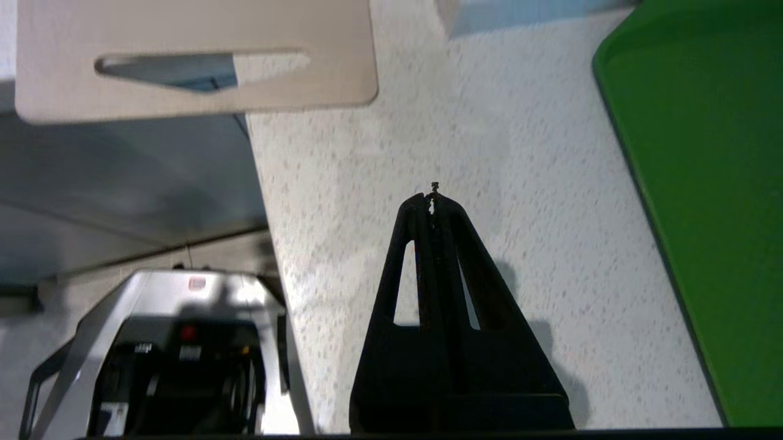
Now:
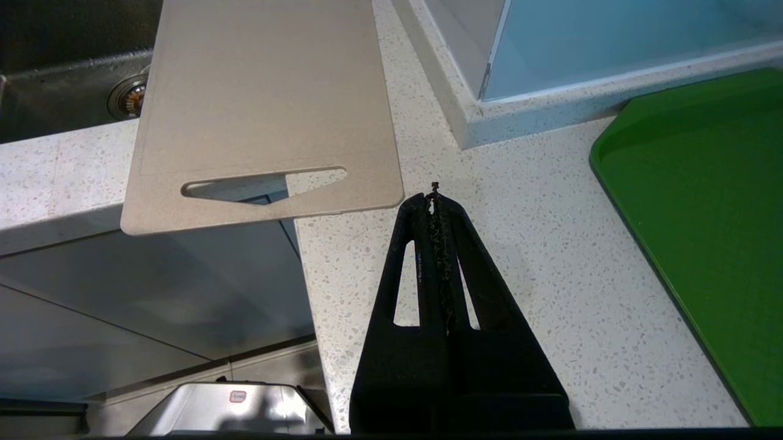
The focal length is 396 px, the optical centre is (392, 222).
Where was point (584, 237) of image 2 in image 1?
[573, 154]
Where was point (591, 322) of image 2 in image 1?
[567, 246]
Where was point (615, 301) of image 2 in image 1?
[594, 225]
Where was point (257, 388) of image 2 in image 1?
[216, 277]
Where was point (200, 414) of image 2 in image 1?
[159, 299]
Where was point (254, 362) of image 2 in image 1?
[213, 249]
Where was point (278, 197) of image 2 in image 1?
[224, 83]
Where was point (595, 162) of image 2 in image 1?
[599, 66]
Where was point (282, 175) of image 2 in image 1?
[229, 55]
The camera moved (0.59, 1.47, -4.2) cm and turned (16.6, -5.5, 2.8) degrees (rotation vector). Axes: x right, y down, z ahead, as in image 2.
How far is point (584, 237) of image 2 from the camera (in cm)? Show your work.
In image 1: (573, 154)
Lens distortion: small
With the camera's turn undone = (573, 154) rotated by (-16.6, 5.5, -2.8) degrees = (618, 259)
Parallax in x = 618 − 584 = 34 px
Pixels from centre = 618 − 392 = 226 px
Depth = (focal length × move right − pixels from centre × move ahead) / parallax = (396 × 0.59 − 226 × (-4.2)) / 34 = (233.64 − (-949.2)) / 34 = 1182.84 / 34 = 34.8 cm
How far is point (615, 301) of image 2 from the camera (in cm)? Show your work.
In image 1: (594, 225)
Lens distortion: small
With the camera's turn undone = (594, 225) rotated by (-16.6, 5.5, -2.8) degrees = (658, 335)
Parallax in x = 658 − 615 = 43 px
Pixels from centre = 658 − 392 = 266 px
Depth = (focal length × move right − pixels from centre × move ahead) / parallax = (396 × 0.59 − 266 × (-4.2)) / 43 = (233.64 − (-1117.2)) / 43 = 1350.84 / 43 = 31.4 cm
